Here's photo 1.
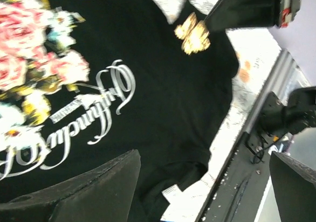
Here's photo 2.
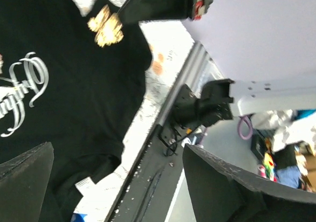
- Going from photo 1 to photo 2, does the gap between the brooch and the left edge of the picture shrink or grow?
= shrink
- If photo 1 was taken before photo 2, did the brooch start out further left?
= no
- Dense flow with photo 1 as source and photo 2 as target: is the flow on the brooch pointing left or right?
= left
